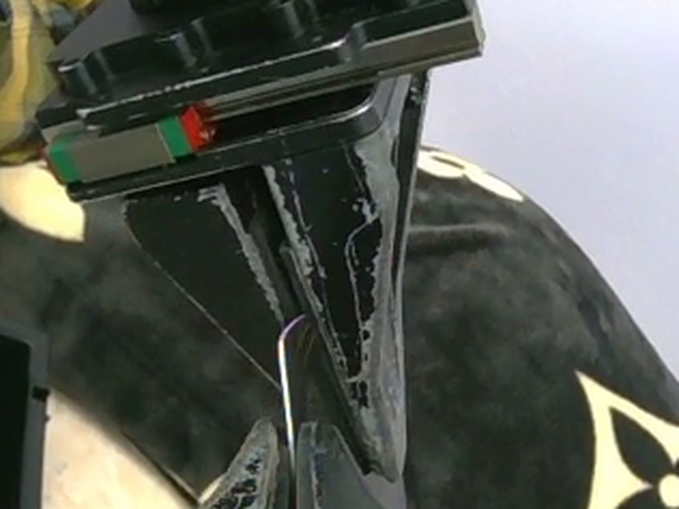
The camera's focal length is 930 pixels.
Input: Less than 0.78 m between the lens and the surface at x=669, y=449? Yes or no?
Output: yes
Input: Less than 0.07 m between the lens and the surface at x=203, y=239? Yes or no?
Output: no
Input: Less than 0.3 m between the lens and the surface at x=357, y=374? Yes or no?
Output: yes
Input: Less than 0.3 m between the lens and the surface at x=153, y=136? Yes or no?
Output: yes
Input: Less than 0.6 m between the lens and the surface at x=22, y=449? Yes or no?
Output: yes
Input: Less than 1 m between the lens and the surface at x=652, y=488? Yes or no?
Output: yes
